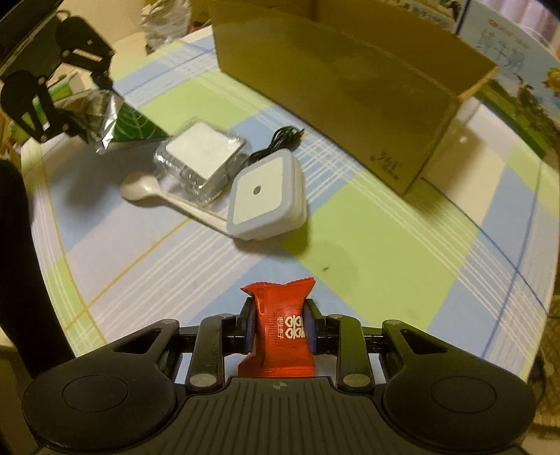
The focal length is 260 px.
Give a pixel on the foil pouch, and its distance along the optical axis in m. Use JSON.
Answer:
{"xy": [108, 125], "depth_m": 0.190}

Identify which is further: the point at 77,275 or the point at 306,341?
the point at 77,275

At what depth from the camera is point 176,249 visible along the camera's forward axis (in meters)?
0.213

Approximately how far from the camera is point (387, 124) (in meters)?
0.195

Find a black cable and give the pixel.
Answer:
(280, 140)

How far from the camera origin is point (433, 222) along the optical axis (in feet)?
0.764

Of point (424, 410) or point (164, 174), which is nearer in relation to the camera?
point (424, 410)

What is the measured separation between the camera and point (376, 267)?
0.212 meters

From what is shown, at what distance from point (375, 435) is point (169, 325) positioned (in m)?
0.076

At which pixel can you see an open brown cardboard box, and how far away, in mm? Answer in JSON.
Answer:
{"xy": [350, 91], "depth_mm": 200}

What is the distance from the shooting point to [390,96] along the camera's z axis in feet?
0.564

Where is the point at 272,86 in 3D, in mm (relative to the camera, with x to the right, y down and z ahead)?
(-9, -188, 277)

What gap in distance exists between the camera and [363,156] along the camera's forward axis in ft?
0.814

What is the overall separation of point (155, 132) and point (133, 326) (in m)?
0.181

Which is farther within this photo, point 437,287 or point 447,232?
point 447,232

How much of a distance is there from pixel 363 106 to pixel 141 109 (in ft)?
0.962

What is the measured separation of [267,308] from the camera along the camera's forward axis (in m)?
0.133

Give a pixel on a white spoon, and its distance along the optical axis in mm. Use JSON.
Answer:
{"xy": [151, 190], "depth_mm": 223}

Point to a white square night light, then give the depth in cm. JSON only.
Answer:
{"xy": [262, 189], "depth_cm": 19.1}

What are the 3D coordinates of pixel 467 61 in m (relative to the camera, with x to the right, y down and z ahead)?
(0.249, -0.240, 0.215)

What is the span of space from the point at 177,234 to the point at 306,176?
13.3 centimetres

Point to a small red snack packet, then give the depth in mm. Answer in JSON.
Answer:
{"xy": [280, 330], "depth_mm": 126}

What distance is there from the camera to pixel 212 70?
0.338 metres
